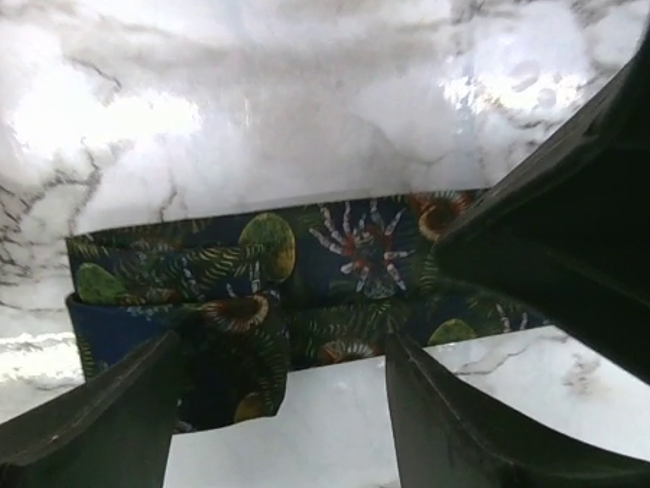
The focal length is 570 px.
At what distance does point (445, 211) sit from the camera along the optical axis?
18.5 centimetres

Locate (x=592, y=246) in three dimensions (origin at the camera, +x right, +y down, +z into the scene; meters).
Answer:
(0.056, 0.001, 0.120)

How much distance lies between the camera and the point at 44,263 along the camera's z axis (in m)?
0.173

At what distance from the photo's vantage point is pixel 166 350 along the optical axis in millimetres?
134

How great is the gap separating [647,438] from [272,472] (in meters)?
0.152

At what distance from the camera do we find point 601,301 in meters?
0.129

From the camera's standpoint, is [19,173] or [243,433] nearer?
[19,173]

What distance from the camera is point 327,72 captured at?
183mm

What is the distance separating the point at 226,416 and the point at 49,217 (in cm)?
8.2

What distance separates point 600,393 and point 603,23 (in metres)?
0.135

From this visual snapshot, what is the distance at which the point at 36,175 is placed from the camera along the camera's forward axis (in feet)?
0.557

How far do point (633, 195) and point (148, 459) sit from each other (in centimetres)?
10.8

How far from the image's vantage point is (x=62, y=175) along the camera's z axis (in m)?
0.171

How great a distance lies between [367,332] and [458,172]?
0.205 feet

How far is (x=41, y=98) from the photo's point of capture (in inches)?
6.59

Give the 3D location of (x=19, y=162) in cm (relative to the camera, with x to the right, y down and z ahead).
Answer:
(-9.2, -2.5, 16.8)

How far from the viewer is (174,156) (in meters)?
0.177

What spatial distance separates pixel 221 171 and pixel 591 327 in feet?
0.375

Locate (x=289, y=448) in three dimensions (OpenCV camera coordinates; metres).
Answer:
(-0.013, 0.073, 0.197)

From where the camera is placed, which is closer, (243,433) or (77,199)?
(77,199)
